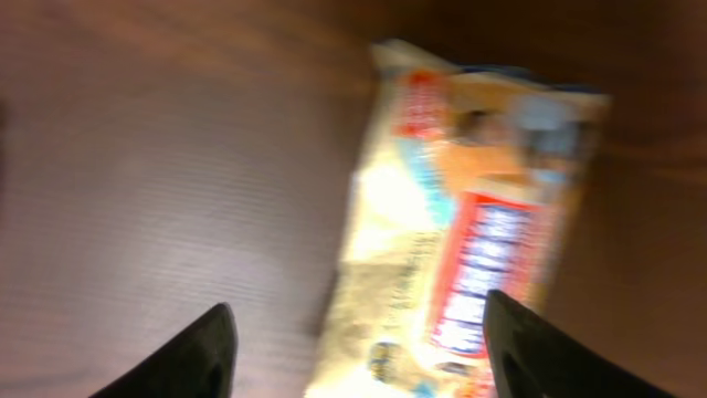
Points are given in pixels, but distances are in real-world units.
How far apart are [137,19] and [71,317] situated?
16.4cm

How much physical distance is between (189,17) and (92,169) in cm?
9.1

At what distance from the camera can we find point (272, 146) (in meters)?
0.19

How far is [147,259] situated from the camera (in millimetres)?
196

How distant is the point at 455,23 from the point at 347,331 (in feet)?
0.59

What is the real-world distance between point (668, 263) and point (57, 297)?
0.39 metres

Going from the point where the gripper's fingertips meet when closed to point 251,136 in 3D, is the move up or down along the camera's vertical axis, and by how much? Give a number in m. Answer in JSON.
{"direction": "up", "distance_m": 0.067}

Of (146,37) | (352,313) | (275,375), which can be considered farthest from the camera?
(275,375)

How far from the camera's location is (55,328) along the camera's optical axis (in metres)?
0.20

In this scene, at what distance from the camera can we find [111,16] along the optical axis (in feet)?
0.55

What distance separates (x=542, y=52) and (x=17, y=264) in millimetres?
308

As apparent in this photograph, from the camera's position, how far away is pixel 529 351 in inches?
2.82

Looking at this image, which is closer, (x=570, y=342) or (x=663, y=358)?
(x=570, y=342)

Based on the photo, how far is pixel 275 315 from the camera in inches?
8.44

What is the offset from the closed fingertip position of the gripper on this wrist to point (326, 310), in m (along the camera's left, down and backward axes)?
(0.014, 0.034, -0.123)

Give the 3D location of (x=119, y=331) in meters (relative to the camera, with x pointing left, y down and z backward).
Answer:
(0.132, 0.076, -0.203)

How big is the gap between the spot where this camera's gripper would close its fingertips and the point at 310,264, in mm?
118

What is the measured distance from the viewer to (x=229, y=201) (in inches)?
7.68

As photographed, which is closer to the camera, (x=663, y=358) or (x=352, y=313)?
(x=352, y=313)

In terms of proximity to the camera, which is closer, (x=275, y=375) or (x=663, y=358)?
(x=275, y=375)

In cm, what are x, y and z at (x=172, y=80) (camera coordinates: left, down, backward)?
(8.8, -5.8, -17.7)

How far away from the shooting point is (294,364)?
224 mm

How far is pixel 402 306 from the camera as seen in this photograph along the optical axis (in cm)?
19.5

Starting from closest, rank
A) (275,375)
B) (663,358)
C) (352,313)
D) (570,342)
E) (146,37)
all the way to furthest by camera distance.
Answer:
(570,342)
(146,37)
(352,313)
(275,375)
(663,358)

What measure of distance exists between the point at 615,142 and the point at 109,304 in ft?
1.03

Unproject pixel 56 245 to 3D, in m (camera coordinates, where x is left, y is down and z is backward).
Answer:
(0.155, 0.026, -0.188)

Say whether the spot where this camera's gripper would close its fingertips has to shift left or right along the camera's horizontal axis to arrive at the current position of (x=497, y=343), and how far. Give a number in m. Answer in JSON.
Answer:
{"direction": "right", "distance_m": 0.036}
